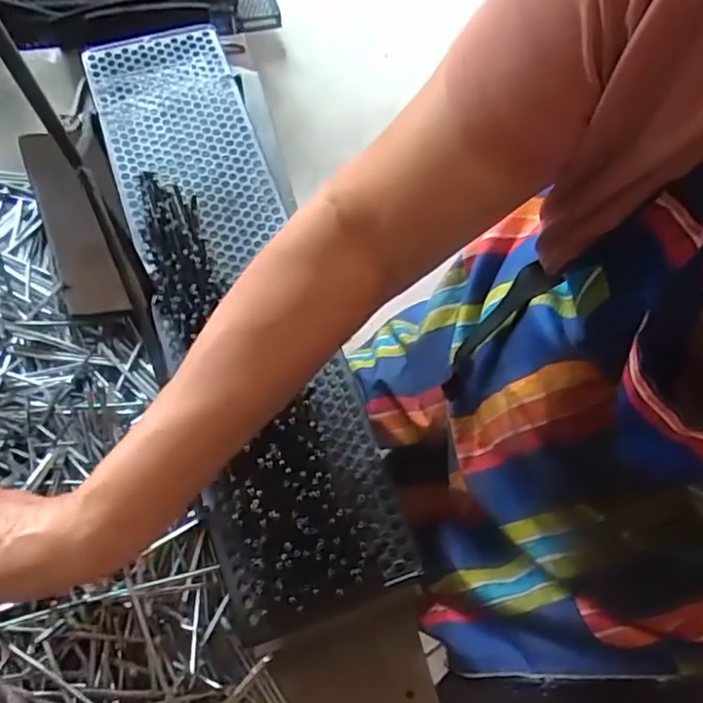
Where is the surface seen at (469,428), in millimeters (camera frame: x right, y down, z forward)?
(106, 71, 549)

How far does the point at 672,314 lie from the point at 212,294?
325 millimetres

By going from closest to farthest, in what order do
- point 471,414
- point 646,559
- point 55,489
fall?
1. point 646,559
2. point 55,489
3. point 471,414

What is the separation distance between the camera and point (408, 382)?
58.6 centimetres

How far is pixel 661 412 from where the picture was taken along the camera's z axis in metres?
0.256

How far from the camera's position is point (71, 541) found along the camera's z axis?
0.995ft

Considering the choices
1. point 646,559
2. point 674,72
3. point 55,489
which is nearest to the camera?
point 674,72

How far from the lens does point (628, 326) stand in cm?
32.0

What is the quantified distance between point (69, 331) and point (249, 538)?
297 mm

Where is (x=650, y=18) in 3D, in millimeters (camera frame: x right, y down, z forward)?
(104, -115, 218)

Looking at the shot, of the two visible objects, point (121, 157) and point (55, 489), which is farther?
point (121, 157)

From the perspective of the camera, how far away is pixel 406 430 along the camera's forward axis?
0.590m

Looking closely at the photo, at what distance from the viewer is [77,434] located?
497mm

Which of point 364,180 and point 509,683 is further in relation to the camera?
point 509,683

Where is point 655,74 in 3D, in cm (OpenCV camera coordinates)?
(11.1, -10.1, 22.9)

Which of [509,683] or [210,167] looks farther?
[210,167]

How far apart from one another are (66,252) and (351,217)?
1.270ft

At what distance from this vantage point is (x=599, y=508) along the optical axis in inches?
16.45

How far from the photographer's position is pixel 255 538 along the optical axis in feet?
1.345

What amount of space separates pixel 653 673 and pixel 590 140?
413 mm

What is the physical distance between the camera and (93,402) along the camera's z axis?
0.515 metres

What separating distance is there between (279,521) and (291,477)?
31mm

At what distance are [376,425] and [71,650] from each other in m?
0.318
